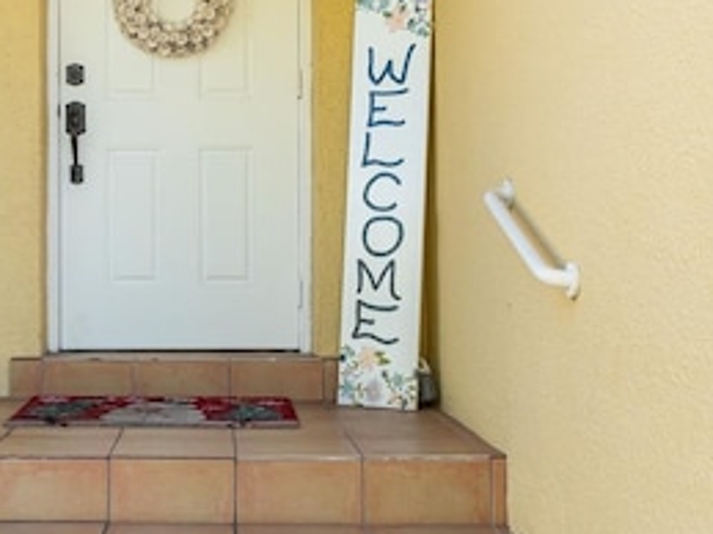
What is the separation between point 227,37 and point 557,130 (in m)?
1.67

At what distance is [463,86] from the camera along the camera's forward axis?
2980 millimetres

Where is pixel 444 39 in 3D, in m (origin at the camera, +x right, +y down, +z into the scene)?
(0.27, -0.72, 3.23)

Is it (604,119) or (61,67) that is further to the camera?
(61,67)

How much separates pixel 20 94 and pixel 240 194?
847mm

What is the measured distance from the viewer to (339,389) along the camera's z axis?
335 cm

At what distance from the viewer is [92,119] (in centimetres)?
347

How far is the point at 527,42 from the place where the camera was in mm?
2412

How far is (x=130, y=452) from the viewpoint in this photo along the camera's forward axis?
8.16 ft

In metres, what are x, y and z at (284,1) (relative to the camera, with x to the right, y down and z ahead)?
(-0.26, -0.95, 3.56)

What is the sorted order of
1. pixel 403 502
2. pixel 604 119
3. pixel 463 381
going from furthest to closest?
pixel 463 381 → pixel 403 502 → pixel 604 119

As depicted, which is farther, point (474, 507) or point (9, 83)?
point (9, 83)

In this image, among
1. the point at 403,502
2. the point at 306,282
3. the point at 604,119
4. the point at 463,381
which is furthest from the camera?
the point at 306,282

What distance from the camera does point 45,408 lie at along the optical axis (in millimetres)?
3047

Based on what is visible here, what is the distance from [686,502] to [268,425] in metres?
1.45

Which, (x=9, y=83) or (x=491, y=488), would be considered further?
(x=9, y=83)

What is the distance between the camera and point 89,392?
3316 mm

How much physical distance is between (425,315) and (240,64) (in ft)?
3.58

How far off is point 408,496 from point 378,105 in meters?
1.39

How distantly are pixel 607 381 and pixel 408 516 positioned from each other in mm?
770

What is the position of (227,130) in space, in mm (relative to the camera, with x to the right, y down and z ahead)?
(-465, -487, 3541)

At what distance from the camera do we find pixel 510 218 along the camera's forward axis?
7.89 ft

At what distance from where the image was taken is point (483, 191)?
279 cm
